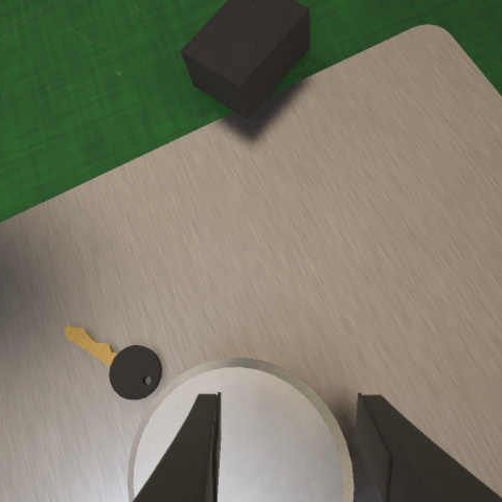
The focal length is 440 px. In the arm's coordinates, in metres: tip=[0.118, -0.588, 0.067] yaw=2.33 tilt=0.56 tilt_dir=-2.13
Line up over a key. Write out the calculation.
Key: at (122, 364)
Where the gripper would land: (292, 410)
Gap right in the picture ≈ -0.081 m
Gap up in the picture ≈ 0.019 m
Picture right, in the arm's axes = (cos(yaw), sin(yaw)) = (cos(2.33), sin(2.33)) = (-0.688, 0.725)
Picture up, in the arm's axes = (-sin(yaw), cos(yaw)) = (-0.725, -0.688)
Move = gap right * picture right + gap up * picture up = -0.081 * (-0.688, 0.725) + 0.019 * (-0.725, -0.688) = (0.042, -0.072) m
Target = tip + move = (0.118, -0.588) + (0.042, -0.072) = (0.160, -0.660) m
Length of the move = sqrt(0.042^2 + (-0.072)^2) = 0.083 m
Lined up before moving (within 0.02 m)? 0.083 >= 0.02, so no
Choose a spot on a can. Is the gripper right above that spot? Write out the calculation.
Can: at (258, 434)
Where the gripper would land: (292, 410)
Gap right in the picture ≈ -0.012 m
Gap up in the picture ≈ -0.008 m
Picture right, in the arm's axes = (cos(yaw), sin(yaw)) = (cos(2.33), sin(2.33)) = (-0.688, 0.725)
Picture up, in the arm's axes = (-sin(yaw), cos(yaw)) = (-0.725, -0.688)
Move = gap right * picture right + gap up * picture up = -0.012 * (-0.688, 0.725) + (-0.008) * (-0.725, -0.688) = (0.014, -0.003) m
Target = tip + move = (0.118, -0.588) + (0.014, -0.003) = (0.132, -0.591) m
Length of the move = sqrt(0.014^2 + (-0.003)^2) = 0.014 m
Lined up (within 0.02 m)? 0.014 < 0.02, so yes
